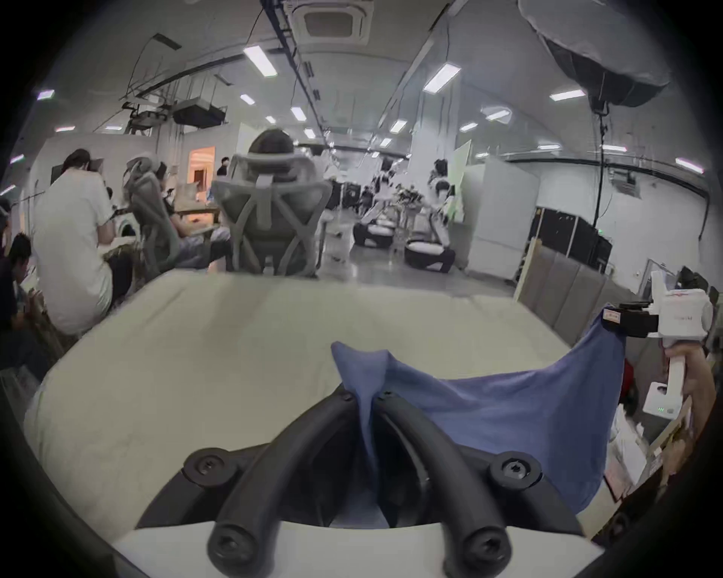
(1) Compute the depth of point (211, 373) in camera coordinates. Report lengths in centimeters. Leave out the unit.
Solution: 41
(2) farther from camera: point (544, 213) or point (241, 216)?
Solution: point (544, 213)
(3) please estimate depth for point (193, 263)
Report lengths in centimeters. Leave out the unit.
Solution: 106
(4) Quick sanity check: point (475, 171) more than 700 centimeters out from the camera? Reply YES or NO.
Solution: NO.
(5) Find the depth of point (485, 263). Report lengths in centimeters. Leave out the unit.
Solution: 292
